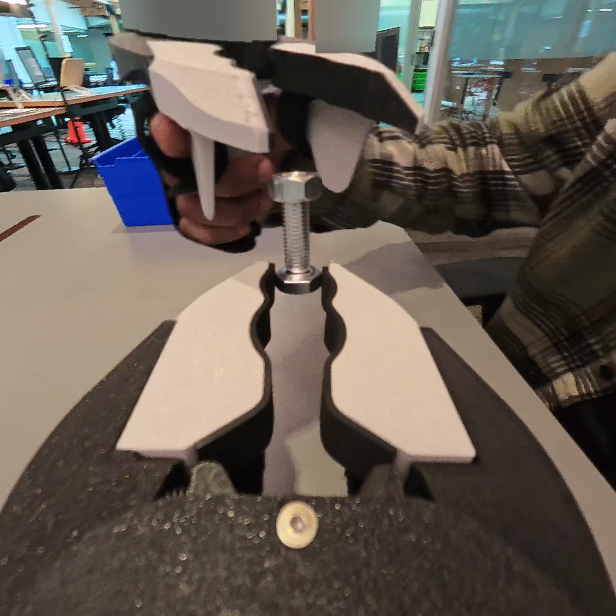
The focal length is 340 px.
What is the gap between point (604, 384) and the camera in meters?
0.290

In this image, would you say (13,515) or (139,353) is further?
(139,353)

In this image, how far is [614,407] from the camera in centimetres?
27.8

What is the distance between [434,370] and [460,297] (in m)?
0.385

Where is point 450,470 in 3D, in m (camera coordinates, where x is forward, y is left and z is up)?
(0.063, -0.026, -0.029)

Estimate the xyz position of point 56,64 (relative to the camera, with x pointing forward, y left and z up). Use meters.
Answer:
(2.926, 2.297, 2.232)

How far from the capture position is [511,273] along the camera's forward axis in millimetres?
472

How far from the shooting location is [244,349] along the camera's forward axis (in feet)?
0.281

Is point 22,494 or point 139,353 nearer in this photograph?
point 22,494

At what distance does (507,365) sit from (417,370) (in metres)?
0.230

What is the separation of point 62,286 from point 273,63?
357mm

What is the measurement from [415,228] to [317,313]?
149mm

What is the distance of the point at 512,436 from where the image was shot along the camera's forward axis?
0.226 feet

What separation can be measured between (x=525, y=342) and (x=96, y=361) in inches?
16.22

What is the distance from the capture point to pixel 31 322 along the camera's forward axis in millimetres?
323

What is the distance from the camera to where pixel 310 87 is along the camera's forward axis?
0.142m

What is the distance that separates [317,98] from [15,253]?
1.646 ft

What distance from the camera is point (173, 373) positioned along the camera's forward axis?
7.8cm

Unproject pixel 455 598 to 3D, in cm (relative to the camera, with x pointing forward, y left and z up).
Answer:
(4.5, -1.9, -3.7)

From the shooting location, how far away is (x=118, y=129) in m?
4.369
